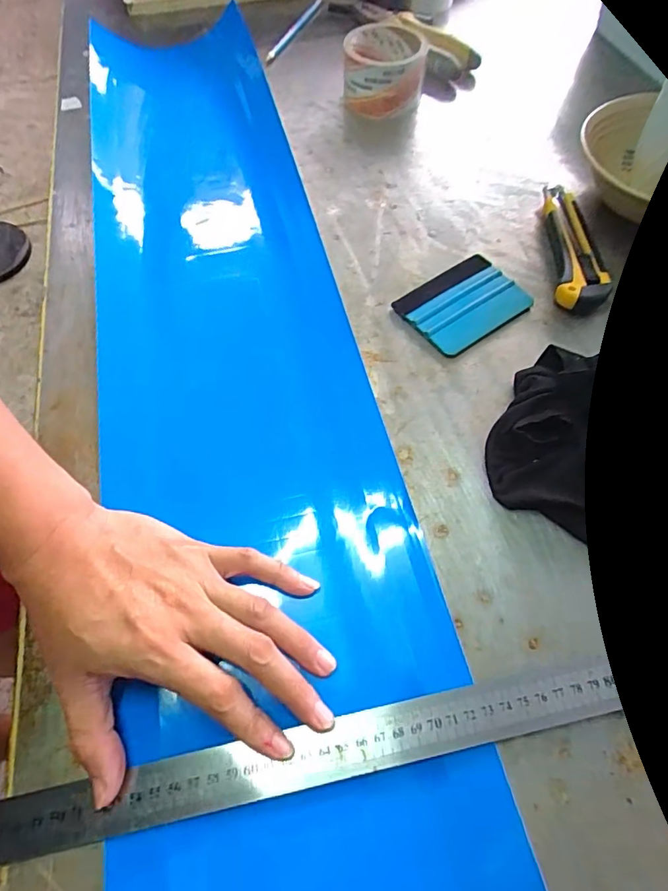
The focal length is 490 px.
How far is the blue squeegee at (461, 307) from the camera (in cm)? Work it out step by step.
Opposite edges: (416, 332), (506, 275)
Real size across the view ≈ 8.8 cm
Size in pixels = √((506 - 416)² + (332 - 275)²) = 107 px
Depth = focal length × real size / size in pixels = 490 × 8.8 / 107 = 40.3 cm
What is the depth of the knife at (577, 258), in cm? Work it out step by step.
Opposite edges: (561, 185), (582, 316)
Real size across the view ≈ 11.5 cm
Size in pixels = √((582 - 561)² + (316 - 185)²) = 133 px
Depth = focal length × real size / size in pixels = 490 × 11.5 / 133 = 42.4 cm
